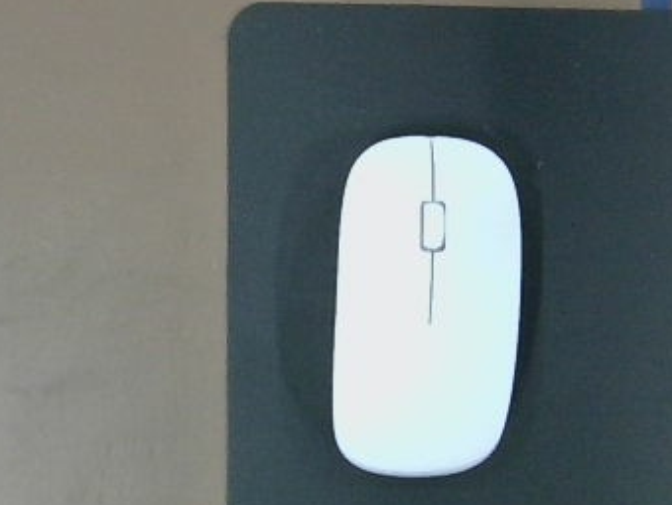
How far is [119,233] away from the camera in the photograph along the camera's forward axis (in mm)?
297

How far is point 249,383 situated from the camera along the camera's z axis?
1.016 feet

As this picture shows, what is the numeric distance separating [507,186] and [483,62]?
0.136 feet

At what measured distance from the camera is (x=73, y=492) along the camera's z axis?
1.026 ft

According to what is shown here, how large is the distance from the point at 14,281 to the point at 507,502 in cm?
18.5

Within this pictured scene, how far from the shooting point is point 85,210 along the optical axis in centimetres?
29.5

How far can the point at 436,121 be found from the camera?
0.30 meters

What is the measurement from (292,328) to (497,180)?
8.3 centimetres

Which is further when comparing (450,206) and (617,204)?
(617,204)

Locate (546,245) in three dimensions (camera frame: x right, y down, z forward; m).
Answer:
(0.070, -0.002, 0.307)

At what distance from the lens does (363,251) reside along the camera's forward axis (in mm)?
281

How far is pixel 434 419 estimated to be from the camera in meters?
0.29

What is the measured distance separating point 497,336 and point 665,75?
0.329 ft

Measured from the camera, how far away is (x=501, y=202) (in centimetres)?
28.5

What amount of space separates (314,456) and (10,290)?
0.381 feet

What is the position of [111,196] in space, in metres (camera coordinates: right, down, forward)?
(-0.073, -0.018, 0.294)

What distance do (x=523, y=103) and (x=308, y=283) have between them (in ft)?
0.30

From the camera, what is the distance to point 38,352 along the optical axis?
0.30 metres

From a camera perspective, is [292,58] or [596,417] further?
[596,417]

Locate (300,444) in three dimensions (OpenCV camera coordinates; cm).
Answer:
(-1.2, 6.6, 31.5)

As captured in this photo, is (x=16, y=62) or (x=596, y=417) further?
(x=596, y=417)
